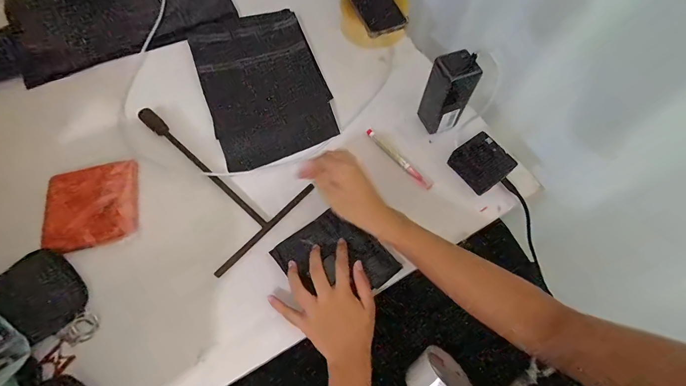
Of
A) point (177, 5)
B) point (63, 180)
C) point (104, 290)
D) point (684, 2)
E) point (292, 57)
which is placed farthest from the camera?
point (177, 5)

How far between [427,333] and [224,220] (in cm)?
35.0

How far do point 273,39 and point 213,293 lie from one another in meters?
0.46

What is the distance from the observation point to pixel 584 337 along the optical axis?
1.009 ft

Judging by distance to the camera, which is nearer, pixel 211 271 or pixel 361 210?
pixel 361 210

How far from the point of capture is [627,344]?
0.28m

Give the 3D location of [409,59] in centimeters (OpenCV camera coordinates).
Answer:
(12.7, -25.3, 62.2)

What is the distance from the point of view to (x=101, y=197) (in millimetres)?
485

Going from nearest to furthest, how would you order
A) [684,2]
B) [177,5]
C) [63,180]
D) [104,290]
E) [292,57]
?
[684,2] → [104,290] → [63,180] → [292,57] → [177,5]

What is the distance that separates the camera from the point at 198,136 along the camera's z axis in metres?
0.54

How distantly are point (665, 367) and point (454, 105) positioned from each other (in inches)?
14.75

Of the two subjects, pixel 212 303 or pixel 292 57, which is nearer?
pixel 212 303

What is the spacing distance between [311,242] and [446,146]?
266mm

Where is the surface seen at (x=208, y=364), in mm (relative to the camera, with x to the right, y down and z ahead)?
(-161, 206, 408)

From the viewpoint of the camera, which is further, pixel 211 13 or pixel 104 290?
pixel 211 13

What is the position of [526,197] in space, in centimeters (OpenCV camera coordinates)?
(30.6, 0.7, 54.4)

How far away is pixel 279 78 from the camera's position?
0.58m

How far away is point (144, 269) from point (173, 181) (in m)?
0.13

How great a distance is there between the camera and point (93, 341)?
1.362 feet

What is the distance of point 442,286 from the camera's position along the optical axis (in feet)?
1.28

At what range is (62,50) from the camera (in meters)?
0.62

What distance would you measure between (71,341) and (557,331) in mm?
548

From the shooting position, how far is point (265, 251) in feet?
1.49
